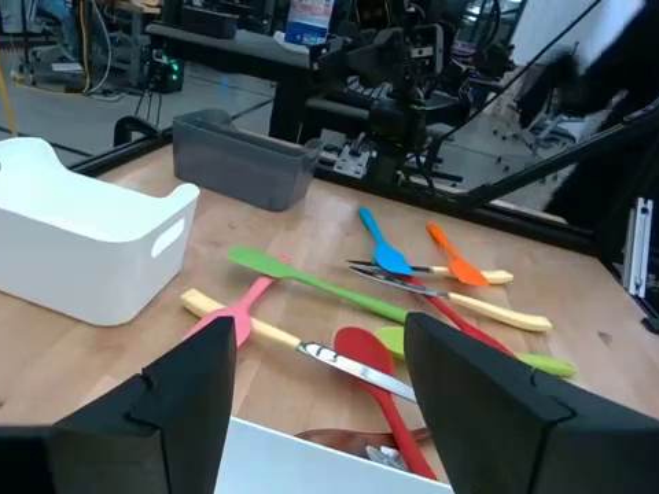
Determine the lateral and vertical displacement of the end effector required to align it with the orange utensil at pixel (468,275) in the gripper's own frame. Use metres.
0.205 m to the right, 0.139 m down.

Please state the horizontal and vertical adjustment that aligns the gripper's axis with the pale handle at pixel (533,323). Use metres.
0.248 m to the right, 0.164 m down.

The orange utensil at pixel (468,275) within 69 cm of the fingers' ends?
Yes.

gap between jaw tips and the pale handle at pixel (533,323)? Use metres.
Approx. 0.419 m.

